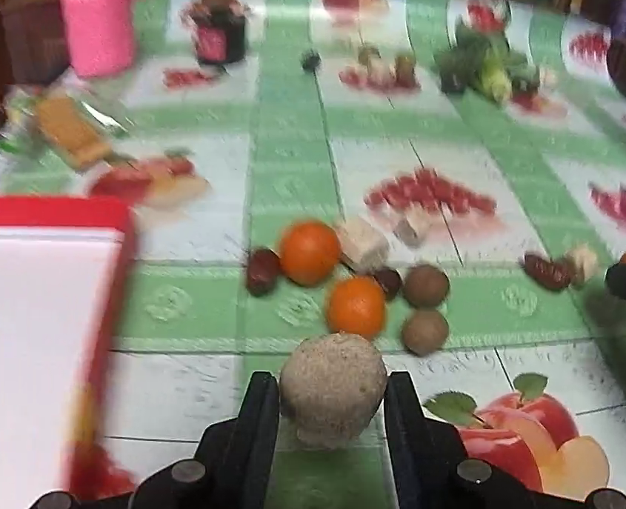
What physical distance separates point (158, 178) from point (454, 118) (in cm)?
27.0

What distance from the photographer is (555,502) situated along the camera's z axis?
68 mm

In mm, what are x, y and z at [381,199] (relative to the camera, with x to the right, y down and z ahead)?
(45, -36, 295)

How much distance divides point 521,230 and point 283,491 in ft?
0.740

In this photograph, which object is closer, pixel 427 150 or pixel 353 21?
pixel 427 150

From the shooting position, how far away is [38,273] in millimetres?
221

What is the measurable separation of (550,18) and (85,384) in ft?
2.370

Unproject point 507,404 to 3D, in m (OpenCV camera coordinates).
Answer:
(0.088, 0.068, 0.187)

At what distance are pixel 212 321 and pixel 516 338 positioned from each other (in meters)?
0.156

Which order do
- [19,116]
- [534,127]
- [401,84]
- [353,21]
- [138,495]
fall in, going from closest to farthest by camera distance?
[138,495], [19,116], [534,127], [401,84], [353,21]

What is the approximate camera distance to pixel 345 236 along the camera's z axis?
240 millimetres

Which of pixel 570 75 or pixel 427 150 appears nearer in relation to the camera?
pixel 427 150

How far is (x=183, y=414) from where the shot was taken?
17.9 centimetres

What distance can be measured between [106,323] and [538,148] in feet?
1.246

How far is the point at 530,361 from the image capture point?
0.679ft

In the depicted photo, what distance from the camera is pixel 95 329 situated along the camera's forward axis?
0.172 meters

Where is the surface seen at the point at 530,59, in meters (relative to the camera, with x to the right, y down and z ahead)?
(0.317, -0.290, 0.575)

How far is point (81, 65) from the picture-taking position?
42.3 cm

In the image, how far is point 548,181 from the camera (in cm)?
33.8

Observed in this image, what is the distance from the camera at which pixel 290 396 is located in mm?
115

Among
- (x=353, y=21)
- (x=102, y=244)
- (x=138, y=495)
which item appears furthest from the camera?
(x=353, y=21)

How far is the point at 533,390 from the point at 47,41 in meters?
1.455

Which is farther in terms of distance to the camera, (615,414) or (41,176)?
(41,176)
